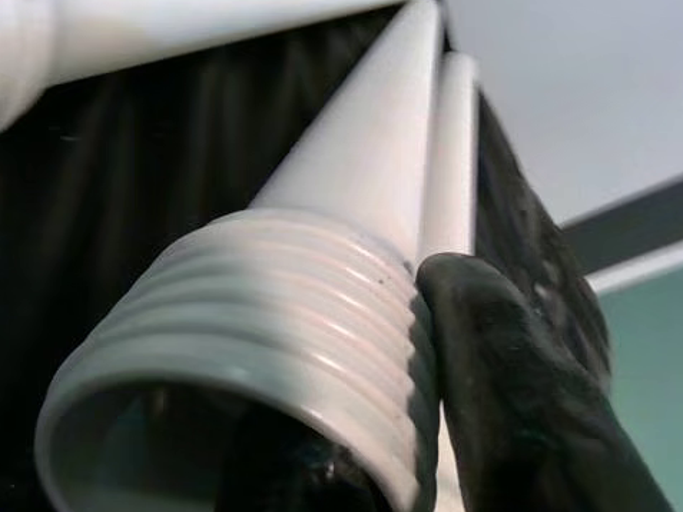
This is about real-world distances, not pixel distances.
### Tell me how far it is between the spot at pixel (677, 170) and the spot at pixel (52, 488).
Around 605 mm

### Who is nearer to the camera, the spot at pixel (677, 170) or the spot at pixel (478, 299)?
The spot at pixel (478, 299)

### how far is the spot at pixel (536, 376) from the spot at pixel (322, 298) in real life
Around 25 mm

